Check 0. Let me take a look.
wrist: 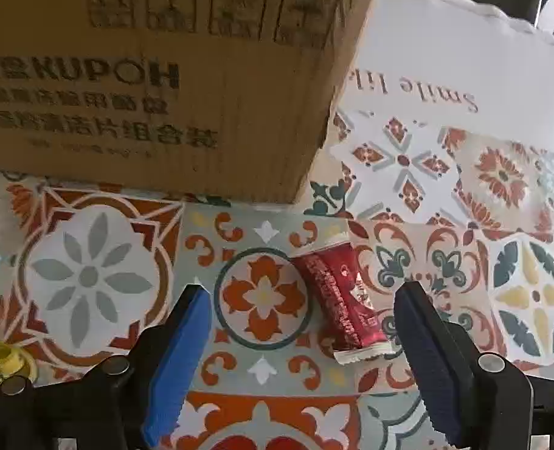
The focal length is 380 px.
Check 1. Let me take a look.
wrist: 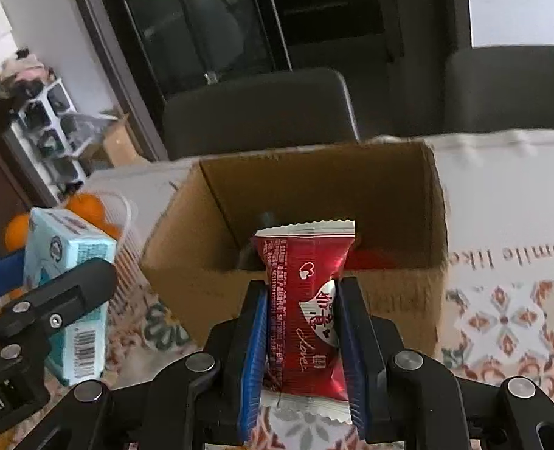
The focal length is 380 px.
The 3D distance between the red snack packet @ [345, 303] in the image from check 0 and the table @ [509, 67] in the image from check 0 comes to 35.7 centimeters.
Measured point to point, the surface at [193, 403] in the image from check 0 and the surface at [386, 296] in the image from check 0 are 11.3 centimeters apart.
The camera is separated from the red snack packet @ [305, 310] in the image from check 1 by 10.9 centimeters.
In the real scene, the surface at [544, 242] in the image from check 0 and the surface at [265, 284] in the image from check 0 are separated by 20.8 centimeters, point to point.
